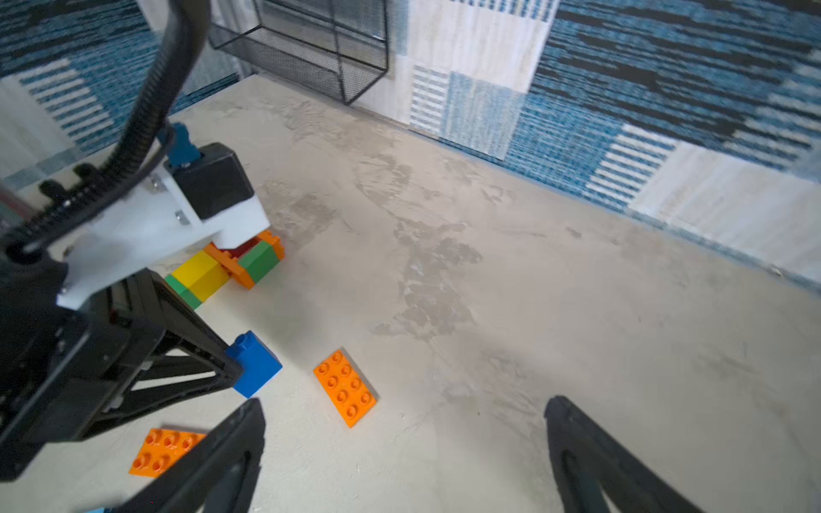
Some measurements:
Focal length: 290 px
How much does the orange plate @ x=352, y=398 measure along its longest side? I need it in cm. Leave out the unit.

6.4

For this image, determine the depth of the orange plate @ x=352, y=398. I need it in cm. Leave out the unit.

28.2

